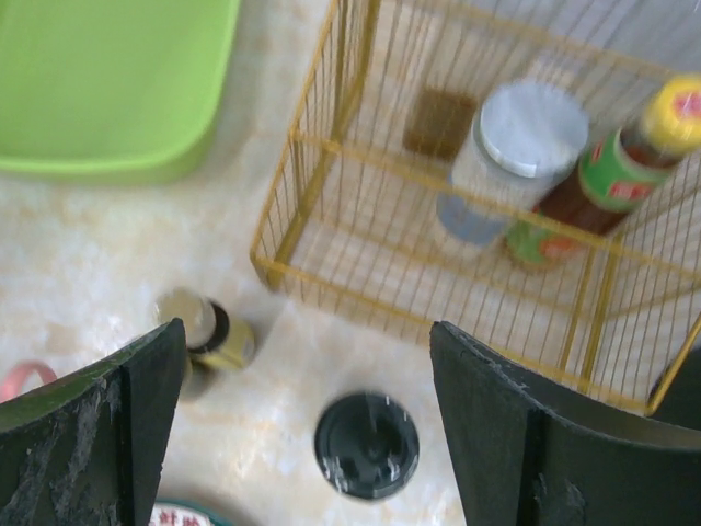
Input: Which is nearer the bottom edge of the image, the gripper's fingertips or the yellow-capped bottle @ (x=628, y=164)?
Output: the gripper's fingertips
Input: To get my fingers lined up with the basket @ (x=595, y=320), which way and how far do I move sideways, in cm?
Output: 22.0 cm to the right
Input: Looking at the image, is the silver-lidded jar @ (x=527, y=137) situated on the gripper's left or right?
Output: right
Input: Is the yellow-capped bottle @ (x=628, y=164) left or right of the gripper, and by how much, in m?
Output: 0.158 m to the right
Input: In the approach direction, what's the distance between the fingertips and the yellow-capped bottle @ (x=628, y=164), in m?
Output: around 0.109 m
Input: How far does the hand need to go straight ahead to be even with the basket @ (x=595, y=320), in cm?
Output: around 12.4 cm
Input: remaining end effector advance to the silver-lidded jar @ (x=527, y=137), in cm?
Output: around 12.9 cm
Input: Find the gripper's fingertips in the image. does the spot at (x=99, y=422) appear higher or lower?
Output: lower
